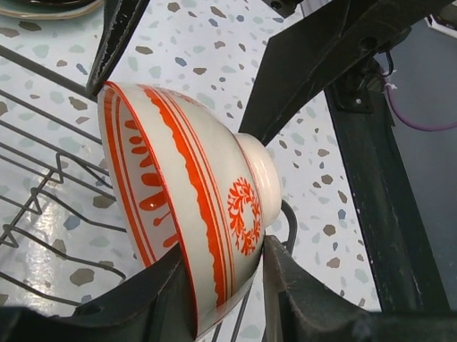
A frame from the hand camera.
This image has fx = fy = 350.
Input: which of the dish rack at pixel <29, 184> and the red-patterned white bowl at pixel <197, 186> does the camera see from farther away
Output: Ranking the dish rack at pixel <29, 184> and the red-patterned white bowl at pixel <197, 186> by depth, the farther comes out as the dish rack.
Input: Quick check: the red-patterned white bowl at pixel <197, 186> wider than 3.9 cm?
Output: Yes.
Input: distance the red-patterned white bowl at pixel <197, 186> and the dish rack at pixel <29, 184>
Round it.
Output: Straight-line distance, the red-patterned white bowl at pixel <197, 186> to the dish rack at pixel <29, 184>: 0.27 m.
